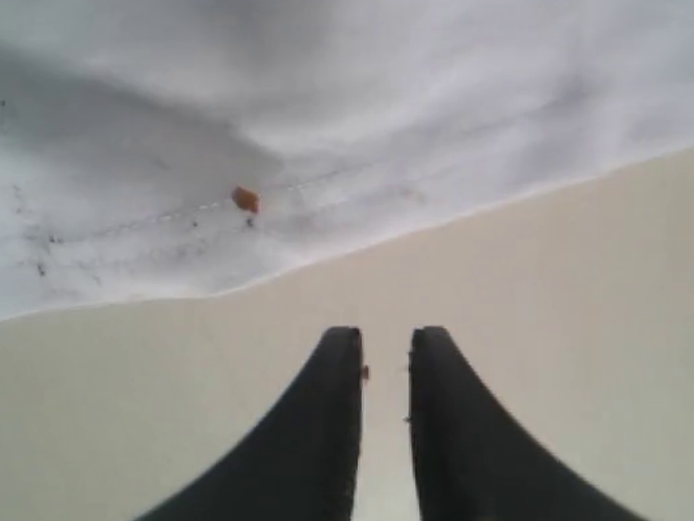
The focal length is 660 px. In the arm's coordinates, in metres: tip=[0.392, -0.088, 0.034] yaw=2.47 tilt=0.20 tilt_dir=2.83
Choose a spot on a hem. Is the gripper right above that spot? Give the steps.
Hem: at (358, 224)
Going straight down, the gripper lands at: (342, 253)
Offset right in the image: about 0.004 m
Offset up in the image: about 0.008 m
Image right, in the arm's axes = (cos(yaw), sin(yaw)) = (cos(2.47), sin(2.47)) = (-0.783, 0.622)
Image up, in the arm's axes = (-sin(yaw), cos(yaw)) = (-0.622, -0.783)
Move = offset right * image right + offset up * image up = 0.004 * (-0.783, 0.622) + 0.008 * (-0.622, -0.783) = (-0.008, -0.004) m
Target = tip + move = (0.392, -0.088) + (-0.008, -0.004) = (0.384, -0.092) m
Length of the move = sqrt((-0.008)^2 + (-0.004)^2) = 0.009 m
Lined up (within 0.02 m)? 0.009 < 0.02, so yes
